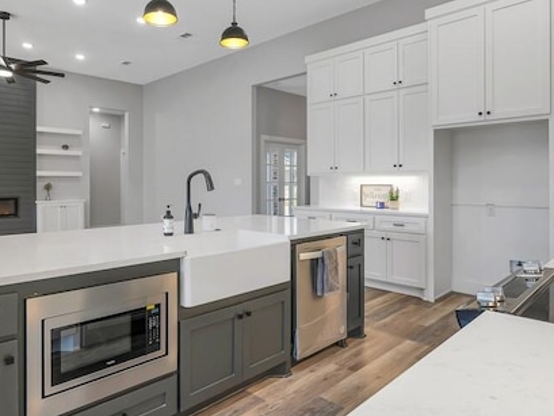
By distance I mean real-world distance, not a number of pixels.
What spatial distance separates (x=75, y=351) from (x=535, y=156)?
4386mm

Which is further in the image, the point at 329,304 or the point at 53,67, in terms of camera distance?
the point at 53,67

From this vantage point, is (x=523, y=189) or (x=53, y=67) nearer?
(x=523, y=189)

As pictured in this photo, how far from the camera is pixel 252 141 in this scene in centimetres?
665

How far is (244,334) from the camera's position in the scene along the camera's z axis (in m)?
2.36

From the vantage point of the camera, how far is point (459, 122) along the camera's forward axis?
424 centimetres

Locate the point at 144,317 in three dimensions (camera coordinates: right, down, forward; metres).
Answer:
(-0.63, 0.52, 1.90)

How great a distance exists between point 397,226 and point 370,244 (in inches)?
14.8

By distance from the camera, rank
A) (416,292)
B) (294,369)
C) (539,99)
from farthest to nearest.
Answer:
(416,292) → (539,99) → (294,369)

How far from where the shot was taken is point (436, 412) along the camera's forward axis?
0.66 metres

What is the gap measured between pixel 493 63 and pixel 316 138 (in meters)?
2.15

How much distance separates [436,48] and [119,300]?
3.97m

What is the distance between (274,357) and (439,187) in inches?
113

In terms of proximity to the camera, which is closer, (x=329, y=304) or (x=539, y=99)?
(x=329, y=304)

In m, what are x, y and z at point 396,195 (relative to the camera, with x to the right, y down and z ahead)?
(1.39, -0.14, 5.12)

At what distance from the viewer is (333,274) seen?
294 centimetres

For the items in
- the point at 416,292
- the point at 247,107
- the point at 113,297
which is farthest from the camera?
the point at 247,107

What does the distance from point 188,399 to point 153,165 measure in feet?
23.3

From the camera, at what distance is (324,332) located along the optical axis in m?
3.02

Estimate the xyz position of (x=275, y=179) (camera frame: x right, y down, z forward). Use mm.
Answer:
(-48, -511, 7551)

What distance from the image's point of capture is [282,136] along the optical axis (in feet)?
24.3

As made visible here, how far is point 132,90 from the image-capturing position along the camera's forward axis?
871cm

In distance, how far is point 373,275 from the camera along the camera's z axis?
487cm
